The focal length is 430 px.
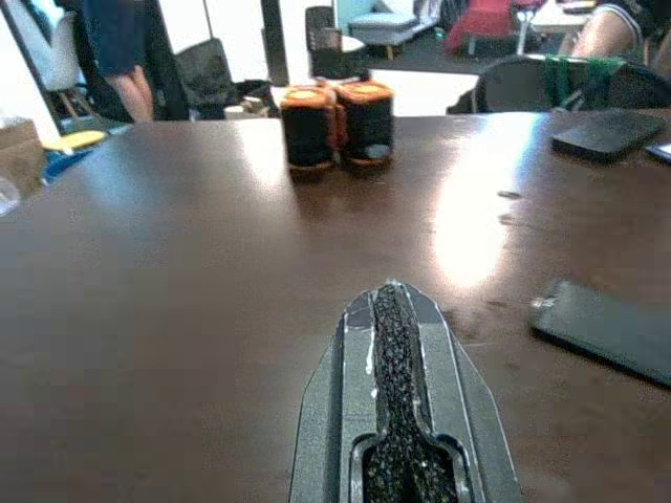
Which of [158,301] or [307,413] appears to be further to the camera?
[158,301]

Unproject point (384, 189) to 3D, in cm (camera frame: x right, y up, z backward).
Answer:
(5.2, 6.9, -46.3)

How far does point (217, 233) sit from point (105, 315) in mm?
125

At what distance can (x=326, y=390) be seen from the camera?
0.075 metres

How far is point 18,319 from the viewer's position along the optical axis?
326mm

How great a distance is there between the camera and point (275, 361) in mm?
276

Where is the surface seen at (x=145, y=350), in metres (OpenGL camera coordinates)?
(-0.129, -0.066, -0.290)

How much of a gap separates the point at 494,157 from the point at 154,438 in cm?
45.5

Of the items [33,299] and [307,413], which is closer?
[307,413]

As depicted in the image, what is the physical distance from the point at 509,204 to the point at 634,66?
0.533 m

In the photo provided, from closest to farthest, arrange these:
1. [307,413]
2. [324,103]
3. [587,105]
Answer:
[307,413], [324,103], [587,105]

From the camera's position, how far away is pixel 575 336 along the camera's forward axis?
272 mm

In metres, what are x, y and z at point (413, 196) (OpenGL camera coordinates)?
(0.081, 0.059, -0.447)

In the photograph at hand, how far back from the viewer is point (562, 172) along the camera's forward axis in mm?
471

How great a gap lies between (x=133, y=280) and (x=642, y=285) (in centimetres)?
39.6

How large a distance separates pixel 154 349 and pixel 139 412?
0.050 m

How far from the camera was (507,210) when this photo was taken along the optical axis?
0.413 meters

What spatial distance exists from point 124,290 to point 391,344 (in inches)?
12.59

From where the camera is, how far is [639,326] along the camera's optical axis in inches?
10.99

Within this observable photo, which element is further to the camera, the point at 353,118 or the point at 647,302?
the point at 353,118

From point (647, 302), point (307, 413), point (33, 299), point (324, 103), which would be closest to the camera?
point (307, 413)

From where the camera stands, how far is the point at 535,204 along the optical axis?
16.45 inches

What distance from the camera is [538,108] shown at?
0.886 metres
